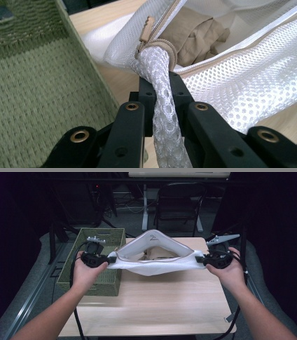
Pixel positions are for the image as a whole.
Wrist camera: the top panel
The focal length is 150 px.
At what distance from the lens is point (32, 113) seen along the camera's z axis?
0.30 m

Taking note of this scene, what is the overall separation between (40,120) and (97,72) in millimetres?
172

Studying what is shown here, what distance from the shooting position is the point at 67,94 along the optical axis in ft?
1.06

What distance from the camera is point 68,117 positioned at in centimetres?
30.5

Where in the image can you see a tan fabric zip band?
(164,49)

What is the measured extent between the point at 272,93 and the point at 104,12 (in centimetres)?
45.3

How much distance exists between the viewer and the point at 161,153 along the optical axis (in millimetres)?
81

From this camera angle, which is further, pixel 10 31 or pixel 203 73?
pixel 10 31

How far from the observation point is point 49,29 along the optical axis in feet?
1.25

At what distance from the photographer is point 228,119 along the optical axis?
0.412 feet

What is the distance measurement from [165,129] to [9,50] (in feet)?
1.45

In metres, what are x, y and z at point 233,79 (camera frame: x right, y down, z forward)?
(0.093, -0.005, 0.163)

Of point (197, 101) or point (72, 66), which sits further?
point (72, 66)

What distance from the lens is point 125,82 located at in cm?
35.8

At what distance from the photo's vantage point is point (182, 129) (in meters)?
0.09

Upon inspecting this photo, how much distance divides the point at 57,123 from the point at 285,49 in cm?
39.0

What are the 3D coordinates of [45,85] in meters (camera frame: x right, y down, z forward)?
(-0.223, 0.003, 0.328)

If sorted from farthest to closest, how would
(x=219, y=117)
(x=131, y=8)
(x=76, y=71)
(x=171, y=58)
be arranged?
(x=131, y=8) > (x=76, y=71) > (x=171, y=58) > (x=219, y=117)
